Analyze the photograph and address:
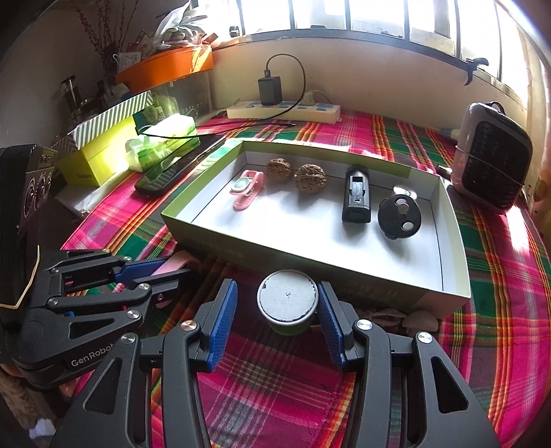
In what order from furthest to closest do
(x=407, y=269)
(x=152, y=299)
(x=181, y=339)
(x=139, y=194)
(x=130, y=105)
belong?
1. (x=130, y=105)
2. (x=139, y=194)
3. (x=407, y=269)
4. (x=152, y=299)
5. (x=181, y=339)

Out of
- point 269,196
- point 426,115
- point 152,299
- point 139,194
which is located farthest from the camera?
point 426,115

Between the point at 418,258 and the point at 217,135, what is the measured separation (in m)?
0.345

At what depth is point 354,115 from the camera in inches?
16.04

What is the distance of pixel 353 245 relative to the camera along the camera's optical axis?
16.6 centimetres

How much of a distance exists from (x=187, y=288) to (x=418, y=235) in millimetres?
201

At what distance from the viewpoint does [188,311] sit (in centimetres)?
14.0

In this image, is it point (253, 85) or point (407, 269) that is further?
point (253, 85)

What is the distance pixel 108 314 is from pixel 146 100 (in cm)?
45.9

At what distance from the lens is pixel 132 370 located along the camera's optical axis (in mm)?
47

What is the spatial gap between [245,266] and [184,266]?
0.152 ft

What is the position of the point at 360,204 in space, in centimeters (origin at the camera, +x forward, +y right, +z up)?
(16.9, 7.3, 2.2)

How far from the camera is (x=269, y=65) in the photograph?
0.421 m

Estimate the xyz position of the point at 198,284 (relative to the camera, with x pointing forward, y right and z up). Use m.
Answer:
(0.151, -0.058, -0.041)

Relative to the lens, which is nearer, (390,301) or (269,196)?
(390,301)

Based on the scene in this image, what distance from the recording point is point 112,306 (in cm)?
8.4

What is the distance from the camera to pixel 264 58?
410 mm

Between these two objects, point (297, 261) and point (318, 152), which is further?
point (318, 152)

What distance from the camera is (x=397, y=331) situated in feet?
0.373

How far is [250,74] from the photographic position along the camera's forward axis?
1.490 feet

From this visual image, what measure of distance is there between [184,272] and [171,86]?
0.474 metres

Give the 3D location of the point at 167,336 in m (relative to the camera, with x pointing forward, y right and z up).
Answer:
(0.068, -0.042, -0.041)

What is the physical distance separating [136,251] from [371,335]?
21.4 centimetres
